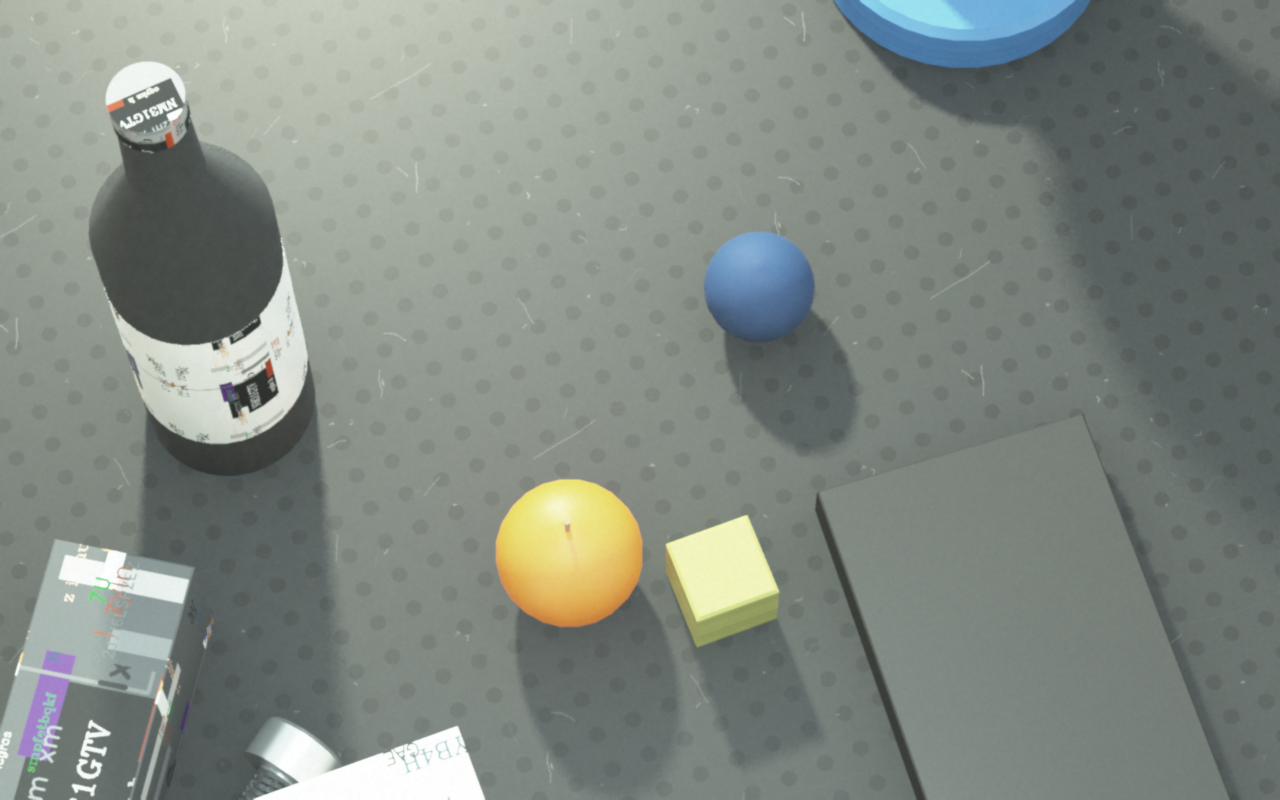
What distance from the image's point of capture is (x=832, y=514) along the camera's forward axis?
1649 mm

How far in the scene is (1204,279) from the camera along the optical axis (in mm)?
1718

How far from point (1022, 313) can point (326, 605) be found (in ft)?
1.12

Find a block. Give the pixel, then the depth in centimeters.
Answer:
[722, 581], 162.4 centimeters

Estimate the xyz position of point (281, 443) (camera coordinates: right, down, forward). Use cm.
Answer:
(-16.0, 1.9, 167.5)

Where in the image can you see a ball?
(759, 287)

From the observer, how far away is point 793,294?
1671 mm

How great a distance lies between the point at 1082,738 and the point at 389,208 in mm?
404

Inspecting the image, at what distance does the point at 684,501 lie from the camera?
66.10 inches

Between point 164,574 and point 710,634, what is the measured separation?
0.24 metres

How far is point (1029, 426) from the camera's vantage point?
5.549 feet

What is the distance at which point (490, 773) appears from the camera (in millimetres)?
1632

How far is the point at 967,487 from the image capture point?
5.425 ft

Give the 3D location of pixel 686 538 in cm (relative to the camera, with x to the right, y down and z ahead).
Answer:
(2.0, 6.0, 163.3)

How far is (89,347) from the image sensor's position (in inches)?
67.29

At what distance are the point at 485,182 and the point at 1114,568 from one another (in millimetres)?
344
